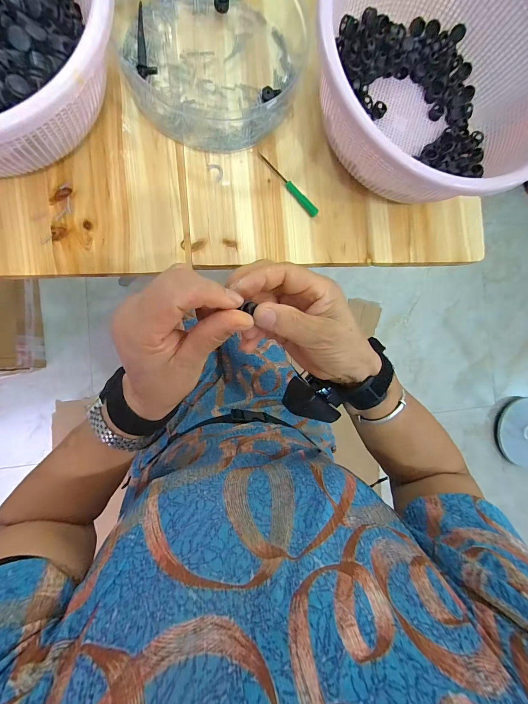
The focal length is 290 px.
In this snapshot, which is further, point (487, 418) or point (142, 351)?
point (487, 418)

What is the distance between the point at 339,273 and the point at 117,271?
107.4cm

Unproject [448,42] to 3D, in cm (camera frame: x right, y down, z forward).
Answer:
(22.9, -38.4, 36.5)

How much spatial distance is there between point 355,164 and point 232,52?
0.20 meters

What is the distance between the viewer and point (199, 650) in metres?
0.14

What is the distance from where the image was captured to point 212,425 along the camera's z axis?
0.42 m

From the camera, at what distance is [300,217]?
35.2 centimetres

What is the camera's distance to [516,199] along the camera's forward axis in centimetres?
130.3

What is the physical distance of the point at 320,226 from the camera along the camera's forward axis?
1.168ft

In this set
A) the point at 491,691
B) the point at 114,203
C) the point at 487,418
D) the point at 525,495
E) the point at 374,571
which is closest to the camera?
the point at 491,691

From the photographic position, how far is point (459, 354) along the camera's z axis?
1.29 metres

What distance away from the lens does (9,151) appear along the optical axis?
9.79 inches

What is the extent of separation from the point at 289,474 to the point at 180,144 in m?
0.37

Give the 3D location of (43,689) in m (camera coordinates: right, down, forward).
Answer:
(-0.100, 0.152, 0.133)

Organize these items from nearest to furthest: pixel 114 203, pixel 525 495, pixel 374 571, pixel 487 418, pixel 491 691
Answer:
1. pixel 491 691
2. pixel 374 571
3. pixel 114 203
4. pixel 487 418
5. pixel 525 495

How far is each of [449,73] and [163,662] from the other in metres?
0.63

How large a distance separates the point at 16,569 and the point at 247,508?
0.16 m

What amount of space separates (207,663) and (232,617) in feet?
0.07

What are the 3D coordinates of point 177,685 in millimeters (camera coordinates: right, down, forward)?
(-39, 150, 132)

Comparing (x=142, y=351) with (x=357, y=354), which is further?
(x=357, y=354)

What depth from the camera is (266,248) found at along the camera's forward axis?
1.127 feet

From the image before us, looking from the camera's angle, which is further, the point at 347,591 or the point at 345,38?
the point at 345,38

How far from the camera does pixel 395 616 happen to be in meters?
0.17
